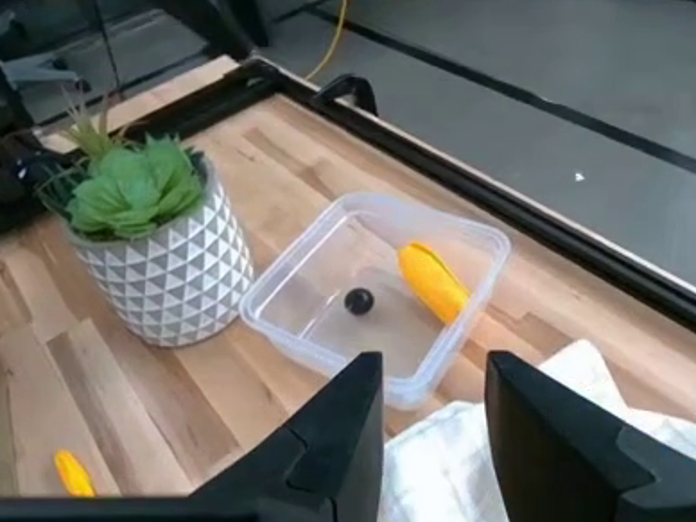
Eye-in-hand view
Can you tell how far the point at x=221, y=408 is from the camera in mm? 471 millimeters
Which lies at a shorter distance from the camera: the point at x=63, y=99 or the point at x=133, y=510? the point at x=133, y=510
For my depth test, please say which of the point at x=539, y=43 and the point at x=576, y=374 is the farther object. the point at x=539, y=43
